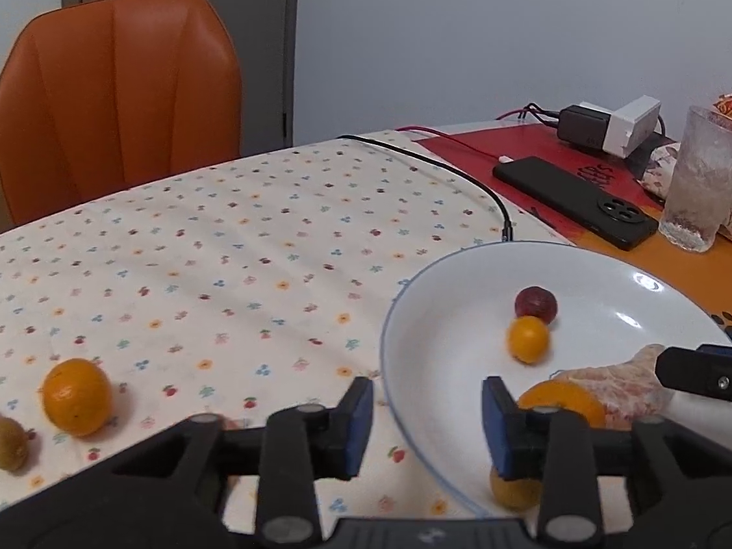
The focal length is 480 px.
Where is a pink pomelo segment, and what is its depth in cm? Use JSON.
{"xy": [621, 388], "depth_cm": 23.2}
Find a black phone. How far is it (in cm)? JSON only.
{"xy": [571, 199], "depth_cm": 44.9}
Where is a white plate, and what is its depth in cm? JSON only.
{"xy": [436, 314], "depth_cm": 26.4}
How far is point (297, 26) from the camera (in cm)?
166.2
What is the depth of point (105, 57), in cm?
66.7
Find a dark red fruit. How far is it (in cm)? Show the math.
Pixel: (534, 304)
Opposite edges: (515, 298), (557, 309)
Apparent size = √((557 - 515)² + (309 - 298)²) = 43 px
Real size ≈ 2.6 cm
Distance = focal length × real size / apparent size = 480 × 2.6 / 43 = 29.0 cm
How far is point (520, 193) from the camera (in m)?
0.466
